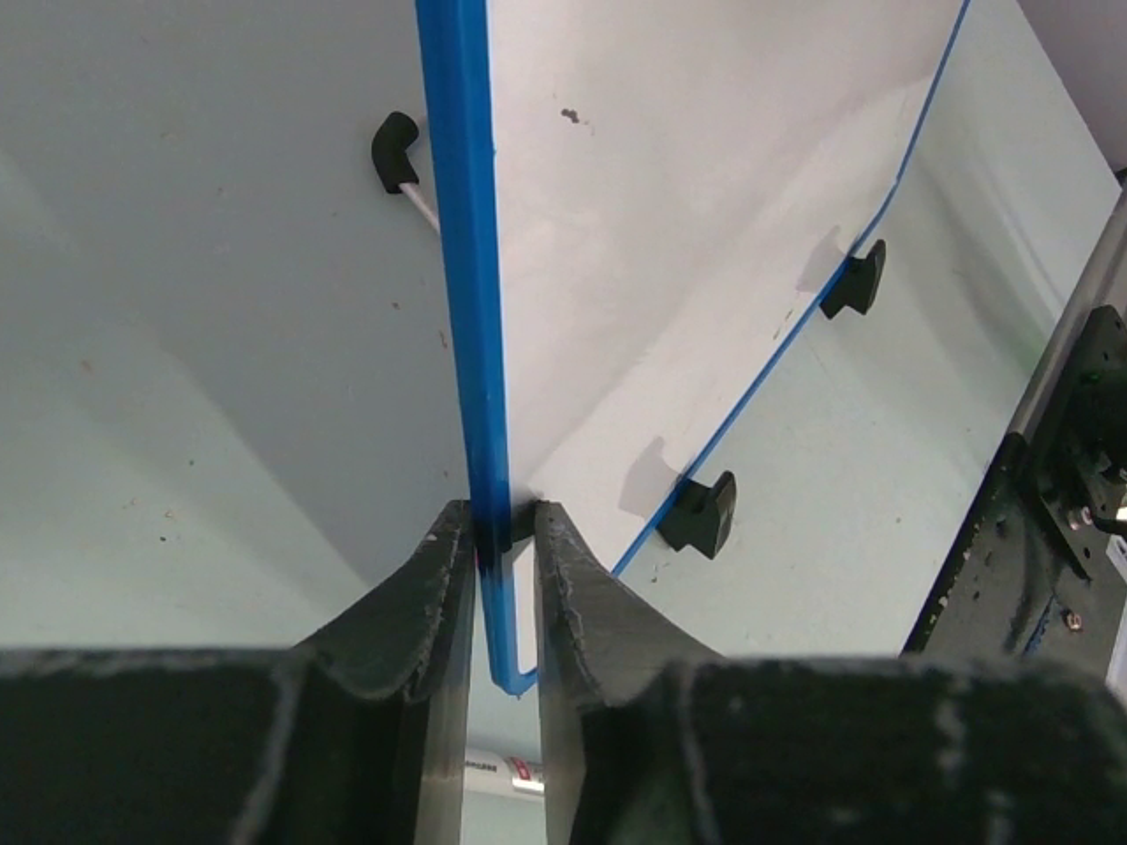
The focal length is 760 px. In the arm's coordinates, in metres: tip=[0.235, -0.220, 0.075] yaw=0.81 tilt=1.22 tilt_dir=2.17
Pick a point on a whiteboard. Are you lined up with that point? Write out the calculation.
Whiteboard: at (699, 124)
Spot straight below the gripper: (507, 520)
Offset right in the picture ≈ 0.014 m
Offset up in the picture ≈ 0.068 m
Picture right, in the arm's axes = (cos(yaw), sin(yaw)) = (cos(0.81), sin(0.81)) = (0.689, 0.724)
Picture up, in the arm's axes = (-sin(yaw), cos(yaw)) = (-0.724, 0.689)
Move = offset right × picture right + offset up × picture up = 0.014 × (0.689, 0.724) + 0.068 × (-0.724, 0.689) = (-0.040, 0.057) m
Goal = tip + move = (0.235, -0.220) + (-0.040, 0.057) = (0.195, -0.163) m
Distance to move = √((-0.040)² + 0.057²) = 0.070 m
Lined up (within 0.02 m)? 0.070 ≥ 0.02, so no
